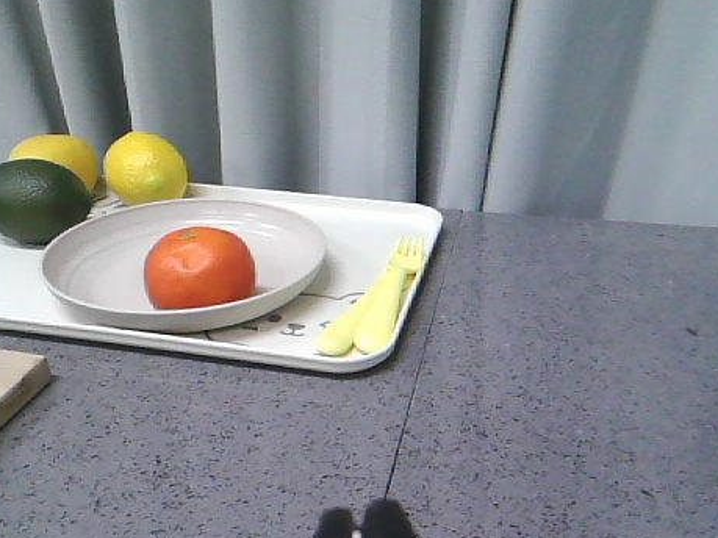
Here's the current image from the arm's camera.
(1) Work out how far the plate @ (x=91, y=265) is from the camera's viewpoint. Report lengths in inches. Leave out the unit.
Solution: 22.9
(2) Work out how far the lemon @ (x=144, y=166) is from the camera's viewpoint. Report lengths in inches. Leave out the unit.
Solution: 25.2
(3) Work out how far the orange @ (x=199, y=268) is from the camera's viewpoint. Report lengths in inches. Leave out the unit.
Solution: 18.6
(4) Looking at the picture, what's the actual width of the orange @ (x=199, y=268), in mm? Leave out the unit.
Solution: 68
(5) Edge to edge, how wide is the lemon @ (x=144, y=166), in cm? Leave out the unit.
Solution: 6.4
